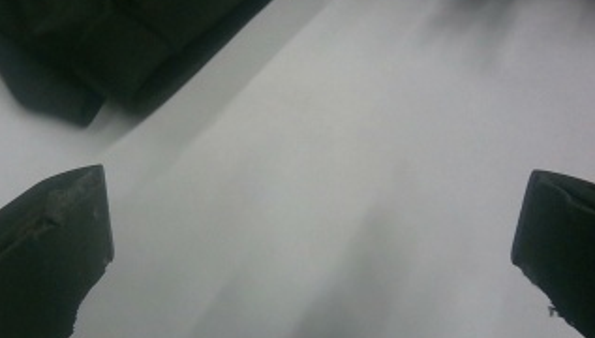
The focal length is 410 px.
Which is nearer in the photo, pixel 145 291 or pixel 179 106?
pixel 145 291

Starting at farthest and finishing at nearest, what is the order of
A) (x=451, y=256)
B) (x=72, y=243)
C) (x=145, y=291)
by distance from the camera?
(x=451, y=256) → (x=145, y=291) → (x=72, y=243)

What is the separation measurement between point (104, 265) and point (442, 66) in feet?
0.640

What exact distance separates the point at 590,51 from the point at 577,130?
0.242 feet

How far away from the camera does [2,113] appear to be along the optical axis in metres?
0.154

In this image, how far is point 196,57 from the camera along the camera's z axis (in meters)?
0.189

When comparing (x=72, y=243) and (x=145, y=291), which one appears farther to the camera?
(x=145, y=291)

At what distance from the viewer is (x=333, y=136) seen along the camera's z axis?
0.180 meters

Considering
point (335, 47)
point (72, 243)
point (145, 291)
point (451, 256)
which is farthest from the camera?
point (335, 47)

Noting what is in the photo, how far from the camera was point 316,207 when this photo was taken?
0.160 m

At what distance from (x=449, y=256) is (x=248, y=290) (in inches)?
3.09

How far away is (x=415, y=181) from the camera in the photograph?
176 millimetres

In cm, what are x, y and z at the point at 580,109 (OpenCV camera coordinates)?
(15.0, -3.1, 22.3)

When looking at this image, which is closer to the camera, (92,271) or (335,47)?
(92,271)

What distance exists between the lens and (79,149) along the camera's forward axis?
15.3 centimetres

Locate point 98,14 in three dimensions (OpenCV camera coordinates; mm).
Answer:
(-72, -56, 142)

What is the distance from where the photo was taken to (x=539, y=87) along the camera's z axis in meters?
0.226

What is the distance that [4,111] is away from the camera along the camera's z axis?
15.5cm

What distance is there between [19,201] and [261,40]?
157 mm

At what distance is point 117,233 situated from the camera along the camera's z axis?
13.9cm

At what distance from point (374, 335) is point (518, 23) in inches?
8.48

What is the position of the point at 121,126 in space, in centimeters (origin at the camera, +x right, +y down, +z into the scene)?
(-7.2, -1.7, 16.2)

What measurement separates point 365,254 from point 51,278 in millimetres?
111
